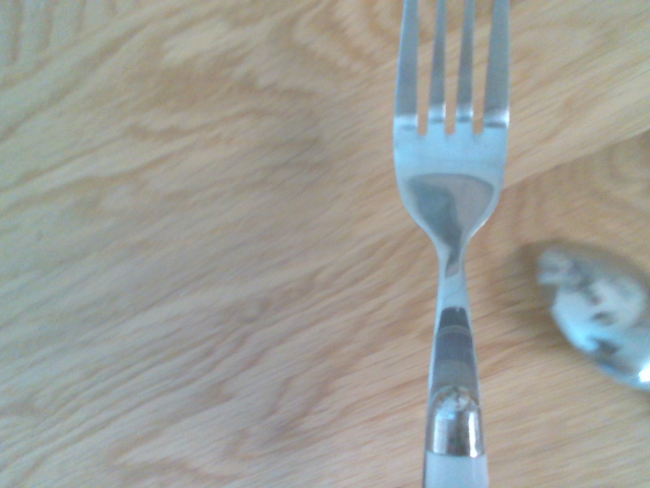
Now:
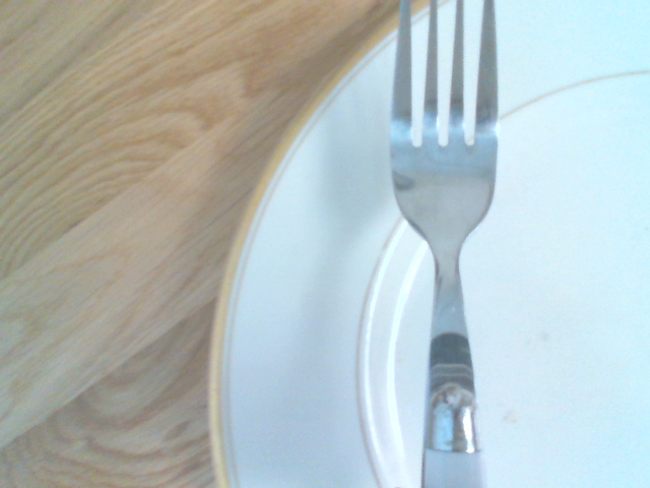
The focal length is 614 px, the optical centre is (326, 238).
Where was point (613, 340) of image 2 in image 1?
out of view
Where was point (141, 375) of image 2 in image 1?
out of view
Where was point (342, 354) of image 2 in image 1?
out of view
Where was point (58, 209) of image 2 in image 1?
out of view
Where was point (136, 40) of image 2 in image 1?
out of view
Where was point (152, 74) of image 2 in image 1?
out of view
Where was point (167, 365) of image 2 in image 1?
out of view
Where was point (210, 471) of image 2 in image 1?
out of view
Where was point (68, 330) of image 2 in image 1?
[632, 63]
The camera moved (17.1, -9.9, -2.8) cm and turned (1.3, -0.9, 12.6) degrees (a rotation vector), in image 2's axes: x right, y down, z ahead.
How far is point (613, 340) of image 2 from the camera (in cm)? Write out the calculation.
Same point in image 1: out of view, so can't triangulate
Depth by eye ≈ 18.1 cm
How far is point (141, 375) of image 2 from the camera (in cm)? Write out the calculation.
Same point in image 1: out of view, so can't triangulate
Depth by eye ≈ 20.9 cm
